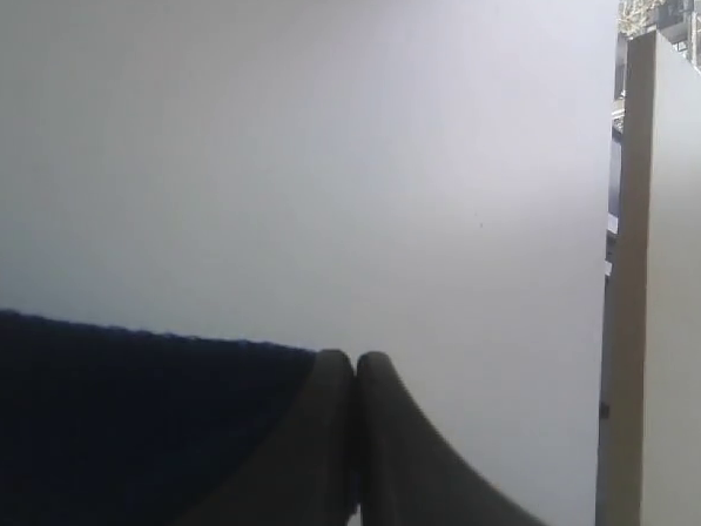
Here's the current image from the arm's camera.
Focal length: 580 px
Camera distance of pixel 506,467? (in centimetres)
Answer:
28.5 cm.
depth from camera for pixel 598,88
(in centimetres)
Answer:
39.8 cm.
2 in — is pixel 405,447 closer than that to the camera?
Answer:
Nope.
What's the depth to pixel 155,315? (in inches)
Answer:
7.5 in.
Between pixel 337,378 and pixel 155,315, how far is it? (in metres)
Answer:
0.109 m.
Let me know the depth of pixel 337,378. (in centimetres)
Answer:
10.2 cm.
